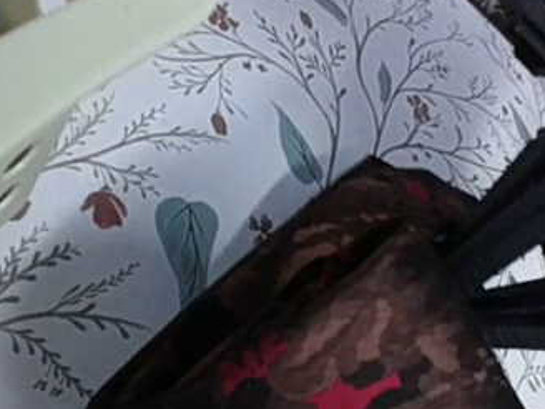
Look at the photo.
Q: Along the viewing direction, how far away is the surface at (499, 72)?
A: 0.344 m
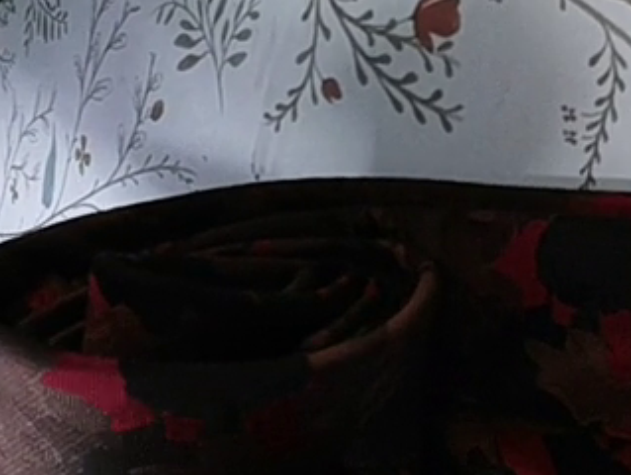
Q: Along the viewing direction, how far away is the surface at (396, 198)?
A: 0.123 m
